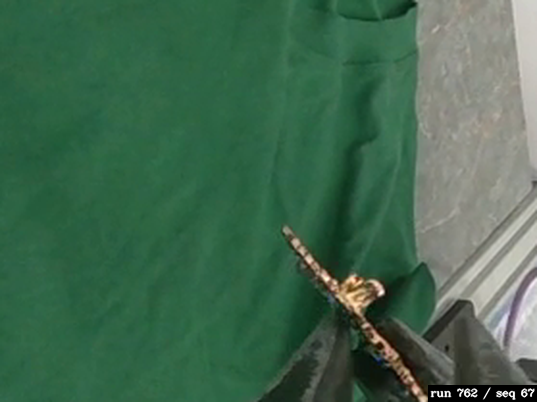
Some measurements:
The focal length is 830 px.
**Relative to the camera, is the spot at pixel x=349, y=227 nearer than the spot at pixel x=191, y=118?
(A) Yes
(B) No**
(B) No

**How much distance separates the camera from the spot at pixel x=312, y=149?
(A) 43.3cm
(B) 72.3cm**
(A) 43.3cm

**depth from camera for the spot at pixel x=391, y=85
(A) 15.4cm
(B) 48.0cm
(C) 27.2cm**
(B) 48.0cm

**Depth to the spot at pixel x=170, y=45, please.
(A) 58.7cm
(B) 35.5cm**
(B) 35.5cm

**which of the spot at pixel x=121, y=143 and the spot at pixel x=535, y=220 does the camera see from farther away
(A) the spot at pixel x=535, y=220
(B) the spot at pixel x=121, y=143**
(A) the spot at pixel x=535, y=220

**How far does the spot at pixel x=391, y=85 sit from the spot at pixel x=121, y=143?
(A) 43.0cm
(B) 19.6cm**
(B) 19.6cm

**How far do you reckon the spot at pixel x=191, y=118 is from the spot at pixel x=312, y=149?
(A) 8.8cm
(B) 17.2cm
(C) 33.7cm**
(A) 8.8cm

